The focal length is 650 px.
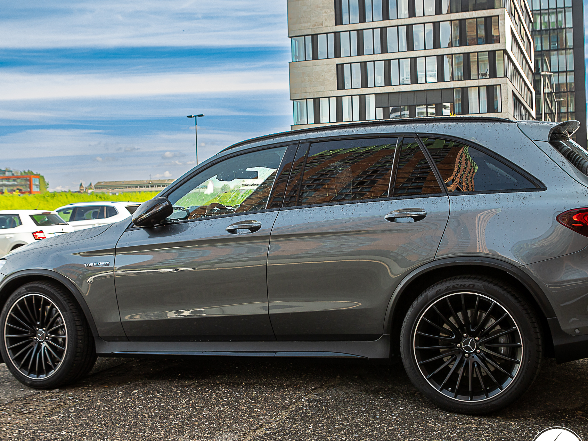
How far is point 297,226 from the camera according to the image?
159 inches

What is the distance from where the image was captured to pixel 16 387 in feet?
15.5

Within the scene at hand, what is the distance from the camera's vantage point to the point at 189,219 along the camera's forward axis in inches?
173

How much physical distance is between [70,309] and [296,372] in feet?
5.43

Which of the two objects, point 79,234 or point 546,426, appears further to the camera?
point 79,234

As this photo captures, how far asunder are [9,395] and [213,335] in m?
1.54

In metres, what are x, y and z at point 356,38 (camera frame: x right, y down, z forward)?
(6.04, -17.61, 62.85)

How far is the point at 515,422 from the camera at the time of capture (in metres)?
3.57

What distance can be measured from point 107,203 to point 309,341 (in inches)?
528

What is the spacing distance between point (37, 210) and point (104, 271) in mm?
12075

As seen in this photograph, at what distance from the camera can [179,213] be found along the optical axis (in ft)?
14.6

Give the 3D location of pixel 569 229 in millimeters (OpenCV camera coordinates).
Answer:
(1470, 48, 3482)

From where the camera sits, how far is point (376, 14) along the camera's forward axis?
62312 millimetres

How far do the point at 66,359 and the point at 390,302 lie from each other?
89.4 inches

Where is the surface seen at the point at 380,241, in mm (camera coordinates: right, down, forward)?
(508, 122, 3823)

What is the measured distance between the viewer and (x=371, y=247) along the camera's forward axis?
12.6 ft

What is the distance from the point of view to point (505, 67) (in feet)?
195

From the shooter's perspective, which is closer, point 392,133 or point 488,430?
point 488,430

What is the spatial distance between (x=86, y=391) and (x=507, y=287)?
113 inches

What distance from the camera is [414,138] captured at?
4036mm
